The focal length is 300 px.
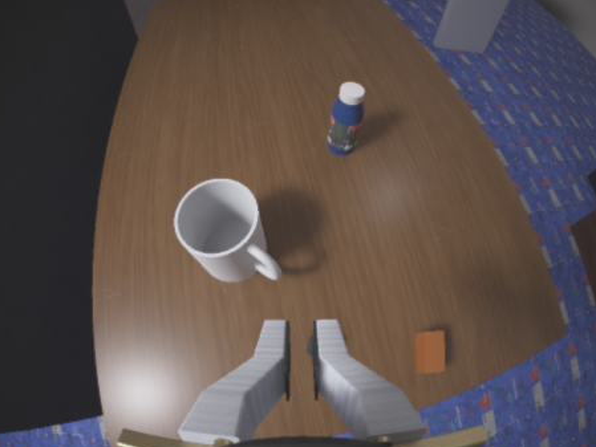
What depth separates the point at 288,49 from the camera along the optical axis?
0.56 metres

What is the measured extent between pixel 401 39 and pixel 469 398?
111.2 cm

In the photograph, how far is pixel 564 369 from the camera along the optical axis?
797mm

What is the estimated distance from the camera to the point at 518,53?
5.655ft

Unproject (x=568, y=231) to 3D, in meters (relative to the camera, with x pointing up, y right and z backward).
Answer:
(-0.027, 1.337, -1.061)

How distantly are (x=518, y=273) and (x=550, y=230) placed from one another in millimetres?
1101

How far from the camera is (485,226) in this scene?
1.295 feet

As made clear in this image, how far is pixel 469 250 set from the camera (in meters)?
0.38

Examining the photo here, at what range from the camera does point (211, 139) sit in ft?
1.48

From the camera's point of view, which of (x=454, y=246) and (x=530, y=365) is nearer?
(x=454, y=246)

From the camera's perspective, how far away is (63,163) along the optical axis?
64.7cm

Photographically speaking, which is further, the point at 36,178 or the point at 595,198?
the point at 595,198

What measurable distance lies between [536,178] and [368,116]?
1303mm

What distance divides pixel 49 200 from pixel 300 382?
0.72 metres

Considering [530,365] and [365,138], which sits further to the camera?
[530,365]

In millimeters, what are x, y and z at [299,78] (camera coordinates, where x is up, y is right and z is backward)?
(268, 2, -514)

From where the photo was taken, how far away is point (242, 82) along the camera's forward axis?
50.8 cm
